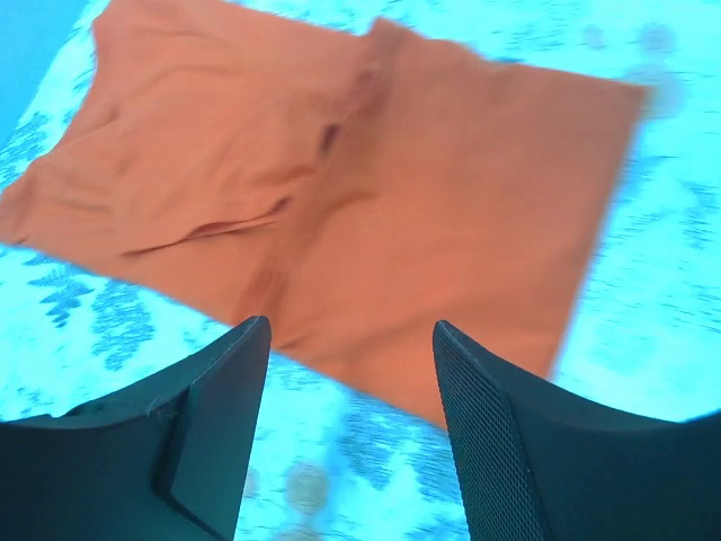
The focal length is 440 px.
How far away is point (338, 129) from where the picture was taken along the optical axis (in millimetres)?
301

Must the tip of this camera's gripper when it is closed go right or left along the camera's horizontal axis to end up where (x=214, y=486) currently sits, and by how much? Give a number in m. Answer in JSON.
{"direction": "left", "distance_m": 0.028}

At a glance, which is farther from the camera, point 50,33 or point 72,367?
point 50,33

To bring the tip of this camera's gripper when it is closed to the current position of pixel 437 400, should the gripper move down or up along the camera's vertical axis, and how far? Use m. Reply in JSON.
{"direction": "down", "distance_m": 0.056}

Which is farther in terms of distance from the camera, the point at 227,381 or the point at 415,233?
the point at 415,233

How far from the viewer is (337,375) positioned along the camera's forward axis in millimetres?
274

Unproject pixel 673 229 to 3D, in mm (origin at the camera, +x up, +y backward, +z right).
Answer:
(27, -262, 193)

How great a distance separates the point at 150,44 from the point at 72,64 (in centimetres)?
8.7

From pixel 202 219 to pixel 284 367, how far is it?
0.116 metres

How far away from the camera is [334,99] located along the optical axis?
322mm

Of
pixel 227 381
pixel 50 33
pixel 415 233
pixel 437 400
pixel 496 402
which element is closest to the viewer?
pixel 496 402

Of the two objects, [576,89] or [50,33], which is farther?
[50,33]

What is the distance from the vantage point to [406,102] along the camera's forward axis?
0.303 m

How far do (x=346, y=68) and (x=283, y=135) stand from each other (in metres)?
0.075

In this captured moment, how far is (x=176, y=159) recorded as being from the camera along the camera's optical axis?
12.72 inches

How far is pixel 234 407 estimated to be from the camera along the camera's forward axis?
110 mm

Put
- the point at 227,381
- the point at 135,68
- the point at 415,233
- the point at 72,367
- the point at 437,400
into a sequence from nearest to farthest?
the point at 227,381 < the point at 437,400 < the point at 415,233 < the point at 72,367 < the point at 135,68

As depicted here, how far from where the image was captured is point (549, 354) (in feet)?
0.835

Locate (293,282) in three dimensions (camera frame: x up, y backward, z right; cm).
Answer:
(-0.5, -28.4, -3.7)

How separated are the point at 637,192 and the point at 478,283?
117mm

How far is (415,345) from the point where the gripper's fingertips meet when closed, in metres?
0.125

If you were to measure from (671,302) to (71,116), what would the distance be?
461 mm

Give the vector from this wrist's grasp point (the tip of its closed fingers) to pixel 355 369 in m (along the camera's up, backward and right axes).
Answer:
(-0.040, -0.122, 0.004)

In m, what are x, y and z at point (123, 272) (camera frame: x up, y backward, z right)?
(0.002, -0.321, -0.167)

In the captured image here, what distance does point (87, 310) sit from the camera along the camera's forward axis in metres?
0.321

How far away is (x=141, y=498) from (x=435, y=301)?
8.62 inches

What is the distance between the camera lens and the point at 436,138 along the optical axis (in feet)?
0.974
